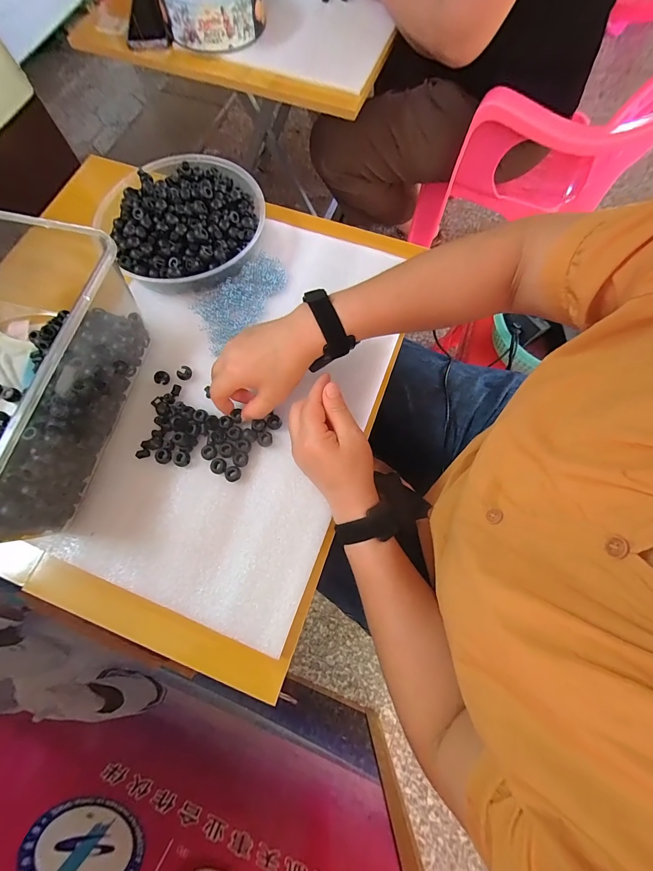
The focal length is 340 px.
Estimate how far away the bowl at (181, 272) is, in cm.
48.2
